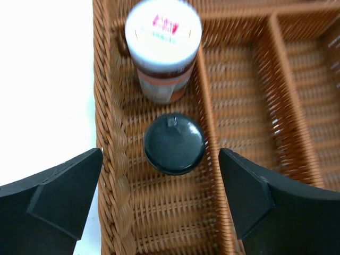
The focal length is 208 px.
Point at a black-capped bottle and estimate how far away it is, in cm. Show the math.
Pixel: (174, 143)
Endpoints: (152, 122), (196, 165)
Size in pixels = √((196 − 152)² + (165 − 122)²) = 62 px
Physical size ≈ 4.1 cm
Depth = focal length × physical size / size in pixels = 208 × 4.1 / 62 = 13.8 cm
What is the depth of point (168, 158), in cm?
13.2
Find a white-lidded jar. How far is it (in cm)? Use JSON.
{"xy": [163, 37], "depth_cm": 16.4}
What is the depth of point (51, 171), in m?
0.10
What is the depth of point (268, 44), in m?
0.23
